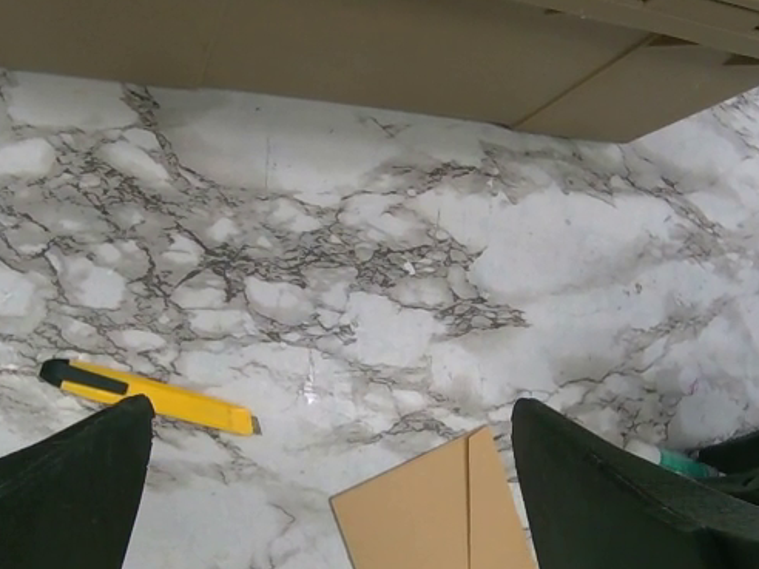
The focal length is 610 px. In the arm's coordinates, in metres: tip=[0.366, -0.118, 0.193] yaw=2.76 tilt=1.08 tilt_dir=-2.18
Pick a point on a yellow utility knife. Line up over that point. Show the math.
Yellow utility knife: pixel (87, 381)
Where the gripper would land: (212, 421)
Error right in the image: about -0.059 m
Error up in the image: about 0.018 m
Image right, in the arm's axes = (cos(yaw), sin(yaw)) = (cos(2.76), sin(2.76)) = (-0.928, 0.372)
Image up, in the arm's axes = (-sin(yaw), cos(yaw)) = (-0.372, -0.928)
Move = error right * image right + error up * image up = -0.059 * (-0.928, 0.372) + 0.018 * (-0.372, -0.928) = (0.048, -0.039) m
Goal = tip + move = (0.366, -0.118) + (0.048, -0.039) = (0.414, -0.157) m
Distance to move = sqrt(0.048^2 + (-0.039)^2) = 0.062 m
Lined up to begin with (within 0.02 m)? 0.062 >= 0.02, so no
